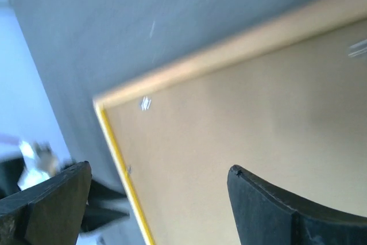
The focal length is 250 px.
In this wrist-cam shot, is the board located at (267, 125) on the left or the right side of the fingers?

Right.

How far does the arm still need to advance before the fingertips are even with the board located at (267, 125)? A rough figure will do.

2in.

